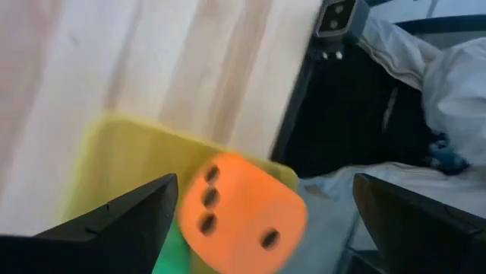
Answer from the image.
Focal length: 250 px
* **TCP approach distance the orange-red die at (243, 213):** 56 millimeters.
* **side shift to align with the orange-red die at (243, 213):** 12 millimeters left.
